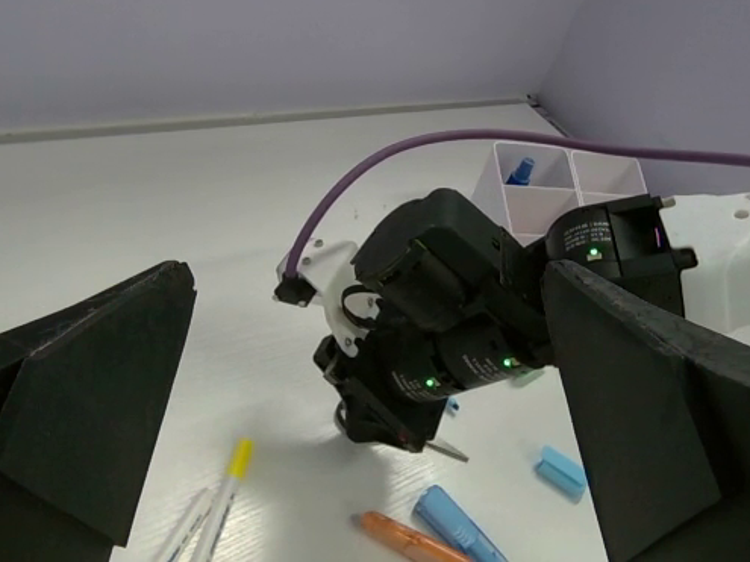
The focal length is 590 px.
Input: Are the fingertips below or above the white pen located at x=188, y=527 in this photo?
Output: above
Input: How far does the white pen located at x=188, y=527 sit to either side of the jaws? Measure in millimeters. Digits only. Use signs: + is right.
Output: -127
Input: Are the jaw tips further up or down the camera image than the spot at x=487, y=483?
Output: up
